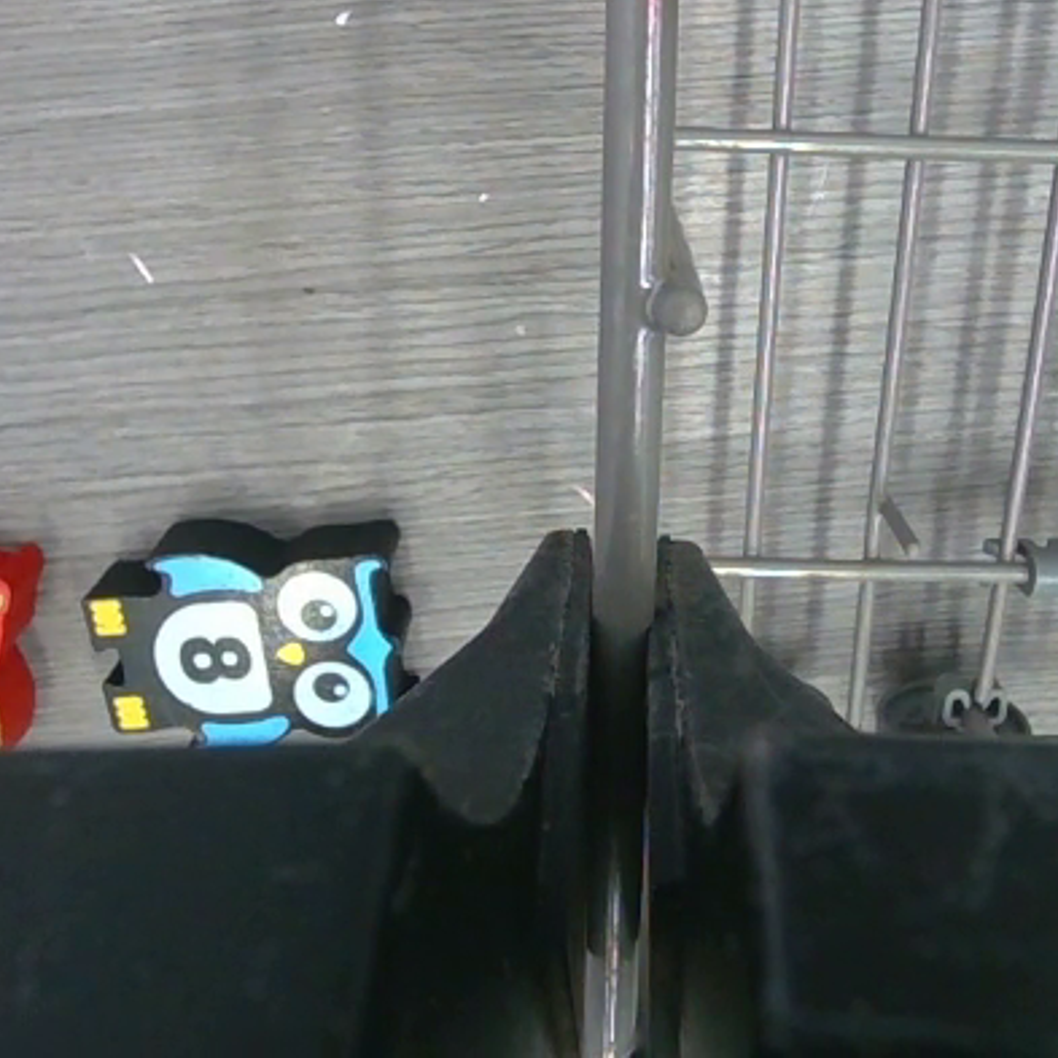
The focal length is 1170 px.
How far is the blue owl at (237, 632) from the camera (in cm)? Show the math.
True size ≈ 6.9 cm
Endpoints: (90, 632), (402, 632)
Size in pixels = 402 - 90 = 312 px
Distance from the camera = focal length * true size / size in pixels = 1170 * 6.9 / 312 = 25.9 cm
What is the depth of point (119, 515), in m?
0.271
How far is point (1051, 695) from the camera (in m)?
0.301
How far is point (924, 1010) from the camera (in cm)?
3.0
